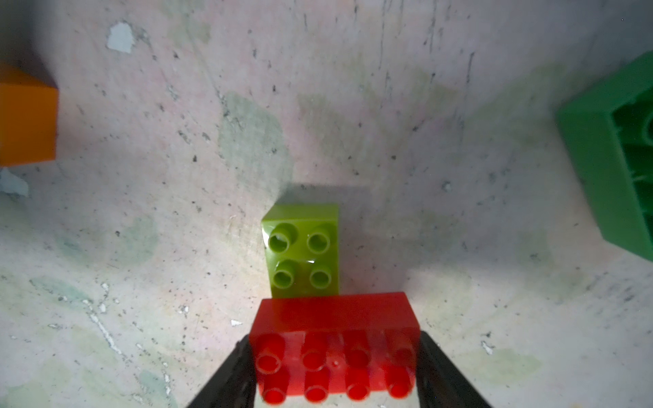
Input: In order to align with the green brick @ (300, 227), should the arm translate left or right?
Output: left
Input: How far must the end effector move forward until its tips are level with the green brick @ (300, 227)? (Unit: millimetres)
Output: 11 mm
